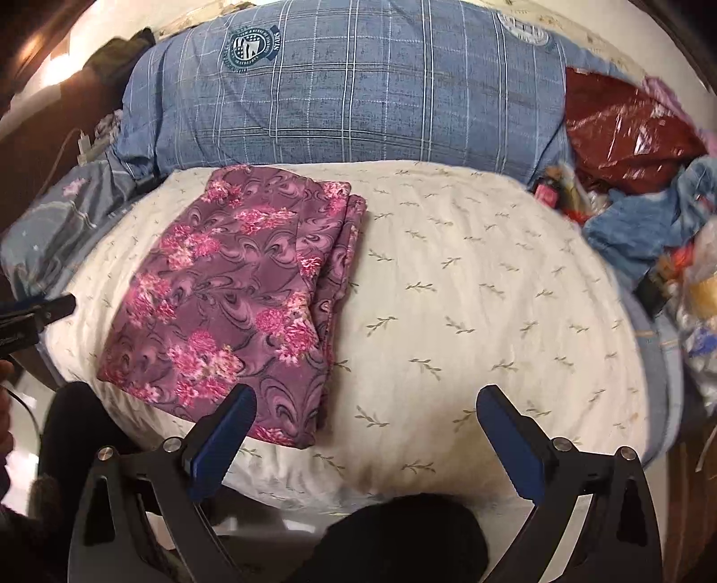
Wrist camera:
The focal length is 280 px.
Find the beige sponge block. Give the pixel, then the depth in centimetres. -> I'd need a view that shows the beige sponge block, and this one doesn't.
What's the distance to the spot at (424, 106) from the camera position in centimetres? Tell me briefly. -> Maybe 40.9 cm.
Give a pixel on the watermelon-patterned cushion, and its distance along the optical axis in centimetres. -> I'd need a view that shows the watermelon-patterned cushion, and this one doesn't.
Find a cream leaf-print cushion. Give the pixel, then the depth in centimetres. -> (471, 287), 24.5 cm
